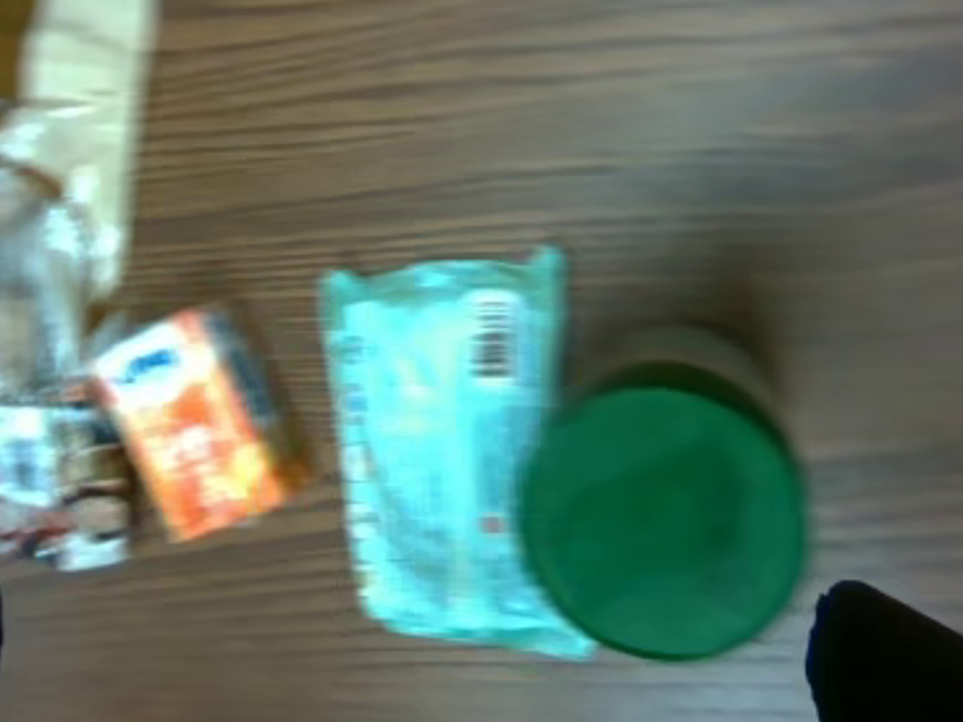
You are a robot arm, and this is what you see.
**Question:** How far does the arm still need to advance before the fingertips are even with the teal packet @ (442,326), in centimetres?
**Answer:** Around 17.1 cm.

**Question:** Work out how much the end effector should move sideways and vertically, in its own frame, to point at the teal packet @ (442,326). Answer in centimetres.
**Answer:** 1.0 cm to the right / 4.6 cm down.

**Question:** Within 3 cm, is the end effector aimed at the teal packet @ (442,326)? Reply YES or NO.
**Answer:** NO.

